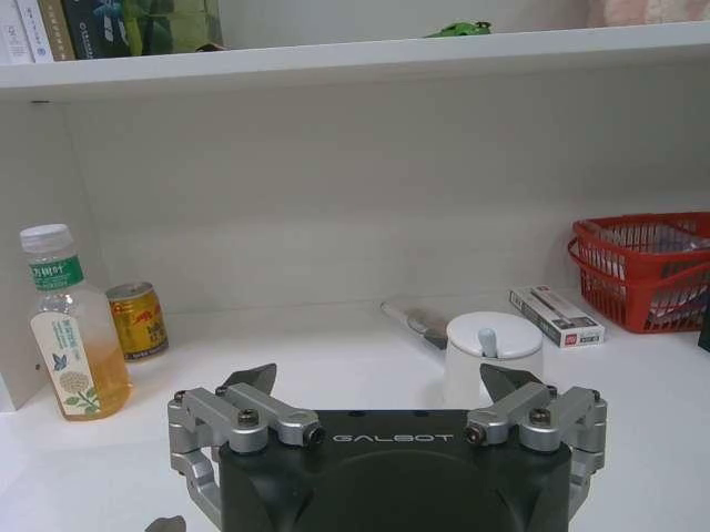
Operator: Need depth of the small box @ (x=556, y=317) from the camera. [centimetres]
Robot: It's 57.1 centimetres away.
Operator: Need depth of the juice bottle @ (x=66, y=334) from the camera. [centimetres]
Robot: It's 42.4 centimetres away.
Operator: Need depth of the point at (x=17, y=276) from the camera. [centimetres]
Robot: It's 50.0 centimetres away.
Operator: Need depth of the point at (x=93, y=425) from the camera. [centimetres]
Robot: It's 45.6 centimetres away.
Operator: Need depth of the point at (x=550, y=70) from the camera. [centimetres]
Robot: It's 56.7 centimetres away.
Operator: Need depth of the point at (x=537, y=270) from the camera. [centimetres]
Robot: It's 70.7 centimetres away.
